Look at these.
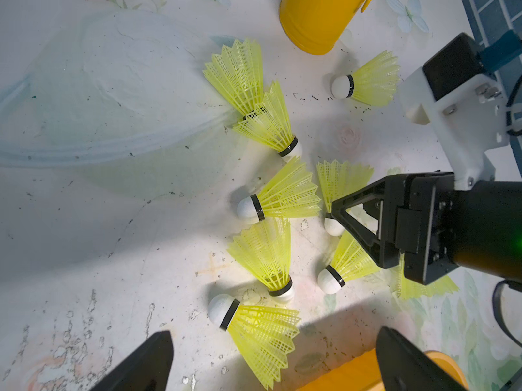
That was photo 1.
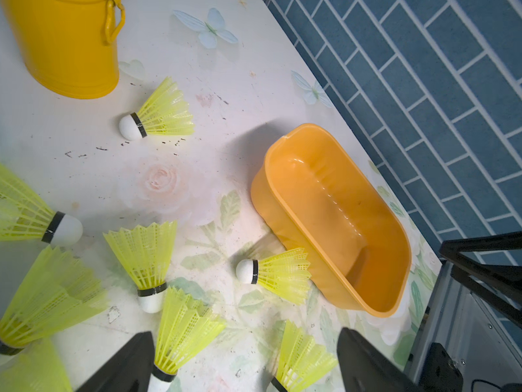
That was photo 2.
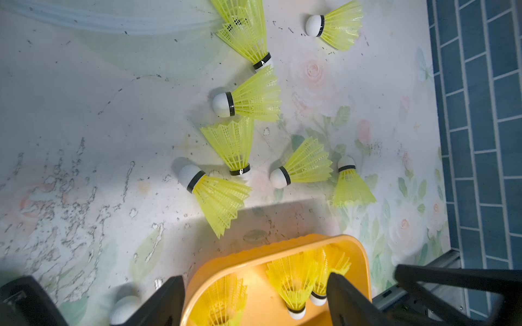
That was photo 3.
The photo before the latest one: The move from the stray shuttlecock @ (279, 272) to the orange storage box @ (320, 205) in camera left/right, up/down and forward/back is 8.6 cm to the right, 7.4 cm up and 10.9 cm forward.
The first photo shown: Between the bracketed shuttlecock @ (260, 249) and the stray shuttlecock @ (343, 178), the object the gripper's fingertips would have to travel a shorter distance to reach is the bracketed shuttlecock.
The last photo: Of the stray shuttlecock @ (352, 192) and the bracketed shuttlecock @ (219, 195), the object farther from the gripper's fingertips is the stray shuttlecock.
